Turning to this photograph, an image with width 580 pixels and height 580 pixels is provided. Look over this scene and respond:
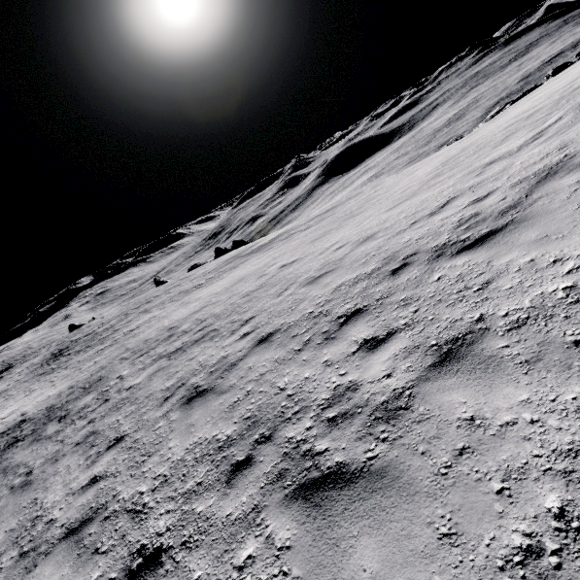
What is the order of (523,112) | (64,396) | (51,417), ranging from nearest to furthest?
(523,112)
(51,417)
(64,396)

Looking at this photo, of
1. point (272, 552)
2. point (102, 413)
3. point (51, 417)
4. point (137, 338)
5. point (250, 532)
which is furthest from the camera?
point (137, 338)

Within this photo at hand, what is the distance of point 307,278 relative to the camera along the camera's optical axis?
8.83 m

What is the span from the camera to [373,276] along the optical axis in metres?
6.08

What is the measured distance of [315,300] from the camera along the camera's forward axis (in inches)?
269

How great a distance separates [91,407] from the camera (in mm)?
10475

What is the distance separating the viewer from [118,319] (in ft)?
106

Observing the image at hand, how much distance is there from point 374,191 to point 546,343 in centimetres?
1639

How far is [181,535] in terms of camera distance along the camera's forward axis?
3.35 m

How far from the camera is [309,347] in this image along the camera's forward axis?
5226 millimetres

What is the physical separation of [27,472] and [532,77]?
343 ft

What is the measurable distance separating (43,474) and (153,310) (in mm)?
17910

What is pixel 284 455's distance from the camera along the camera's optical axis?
3.49 meters

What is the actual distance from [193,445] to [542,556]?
4.35 meters

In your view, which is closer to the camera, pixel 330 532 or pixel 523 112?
pixel 330 532

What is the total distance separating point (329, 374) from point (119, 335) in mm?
22801

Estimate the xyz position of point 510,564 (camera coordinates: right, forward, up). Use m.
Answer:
(1.20, 1.69, -1.50)

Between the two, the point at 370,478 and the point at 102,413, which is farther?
the point at 102,413

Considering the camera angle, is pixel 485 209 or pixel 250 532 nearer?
pixel 250 532

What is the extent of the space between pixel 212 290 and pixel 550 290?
16.3 m

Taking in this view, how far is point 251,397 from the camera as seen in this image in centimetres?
497

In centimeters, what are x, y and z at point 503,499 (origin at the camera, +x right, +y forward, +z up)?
(133, 194, -131)

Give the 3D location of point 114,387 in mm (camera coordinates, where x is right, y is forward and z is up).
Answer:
(-6382, 11129, -3533)
